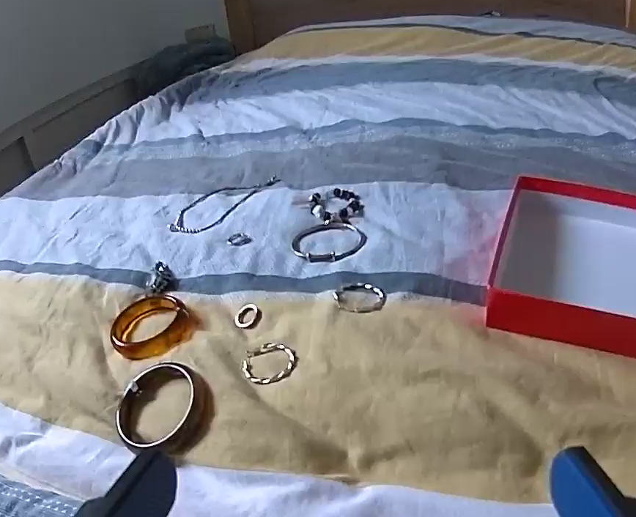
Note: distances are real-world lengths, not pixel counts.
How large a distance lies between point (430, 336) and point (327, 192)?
0.274 meters

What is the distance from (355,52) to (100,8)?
3.943 ft

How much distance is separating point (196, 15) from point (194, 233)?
189.3 centimetres

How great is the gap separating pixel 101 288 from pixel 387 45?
127.2 cm

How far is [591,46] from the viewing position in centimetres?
120.9

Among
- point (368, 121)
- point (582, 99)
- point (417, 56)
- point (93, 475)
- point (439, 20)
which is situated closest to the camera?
point (93, 475)

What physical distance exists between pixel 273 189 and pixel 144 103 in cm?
80.7

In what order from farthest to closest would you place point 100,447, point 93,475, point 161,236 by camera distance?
point 161,236 → point 100,447 → point 93,475

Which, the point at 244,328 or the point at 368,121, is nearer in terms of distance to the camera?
the point at 244,328

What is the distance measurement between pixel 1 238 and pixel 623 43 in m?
1.843

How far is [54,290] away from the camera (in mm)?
445

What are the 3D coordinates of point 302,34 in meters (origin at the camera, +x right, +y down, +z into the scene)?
(-0.072, -0.833, 1.526)

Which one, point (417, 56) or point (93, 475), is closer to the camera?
point (93, 475)

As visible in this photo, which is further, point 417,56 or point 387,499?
point 417,56

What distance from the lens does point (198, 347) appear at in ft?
1.111

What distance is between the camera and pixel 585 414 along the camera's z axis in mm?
230

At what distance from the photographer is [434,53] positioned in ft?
4.274

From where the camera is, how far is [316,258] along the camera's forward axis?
418 millimetres

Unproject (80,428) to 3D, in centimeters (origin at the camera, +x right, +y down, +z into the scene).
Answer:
(-18.5, 12.1, 29.1)

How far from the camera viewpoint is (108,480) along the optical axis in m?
0.247

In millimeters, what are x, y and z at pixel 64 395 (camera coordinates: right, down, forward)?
(-217, 106, 323)

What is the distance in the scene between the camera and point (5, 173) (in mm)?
1325

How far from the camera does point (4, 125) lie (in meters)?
1.280
